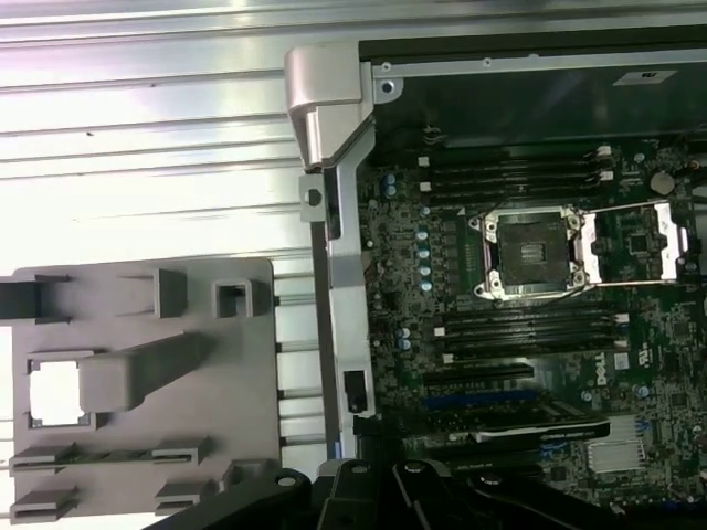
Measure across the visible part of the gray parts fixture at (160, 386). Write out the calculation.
Actual span ~ 21.8 cm
Endpoints: (14, 395), (276, 380)
Span in pixels = sqrt((276 - 14)**2 + (395 - 380)**2) = 262 px
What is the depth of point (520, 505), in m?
0.099
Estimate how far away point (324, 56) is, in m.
0.211
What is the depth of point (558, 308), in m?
0.360
